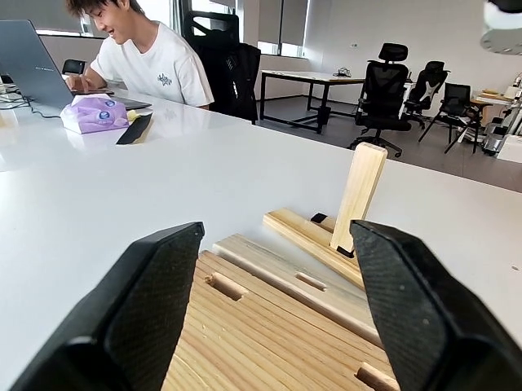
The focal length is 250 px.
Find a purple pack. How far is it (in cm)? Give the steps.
Position in the image: (94, 114)
Edge pixels: (92, 95), (96, 132)
Apparent size = √((96 − 92)² + (132 − 95)²) = 37 px
Actual size ≈ 8.5 cm
Depth = focal length × actual size / apparent size = 250 × 8.5 / 37 = 57.4 cm
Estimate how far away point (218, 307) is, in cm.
19.6
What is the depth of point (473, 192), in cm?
48.5
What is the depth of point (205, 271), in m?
0.227
